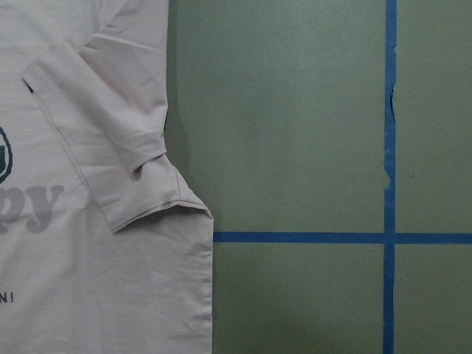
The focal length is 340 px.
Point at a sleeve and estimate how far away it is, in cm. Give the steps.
Pixel: (99, 90)
Endpoints: (94, 33), (127, 223)
Span in the image = √((127 − 94)² + (223 − 33)²) = 193 px
Real span ≈ 18.1 cm
Distance = focal length × real span / span in the image = 340 × 18.1 / 193 = 31.9 cm
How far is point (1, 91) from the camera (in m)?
0.320
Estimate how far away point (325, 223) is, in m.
0.313
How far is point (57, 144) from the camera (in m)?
0.317
